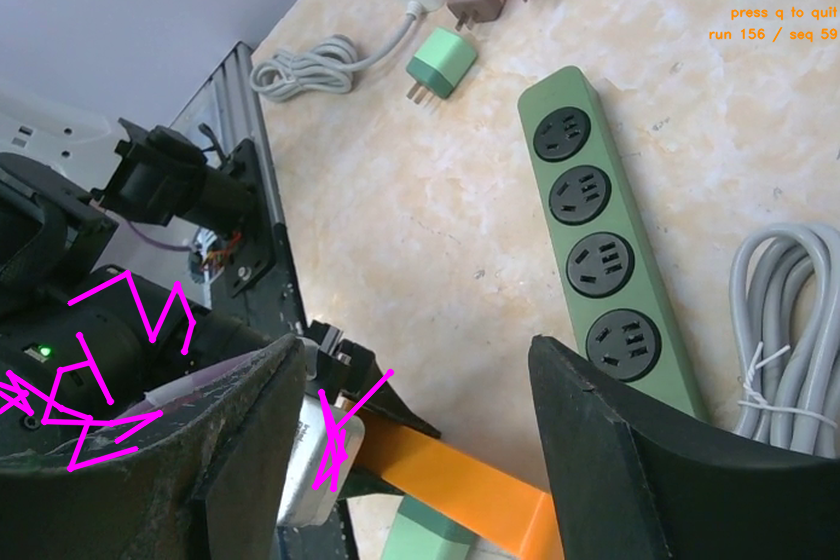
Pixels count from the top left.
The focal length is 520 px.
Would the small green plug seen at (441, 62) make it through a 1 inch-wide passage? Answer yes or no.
no
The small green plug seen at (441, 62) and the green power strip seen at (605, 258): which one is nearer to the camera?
green power strip
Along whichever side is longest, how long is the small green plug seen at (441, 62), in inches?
2.5
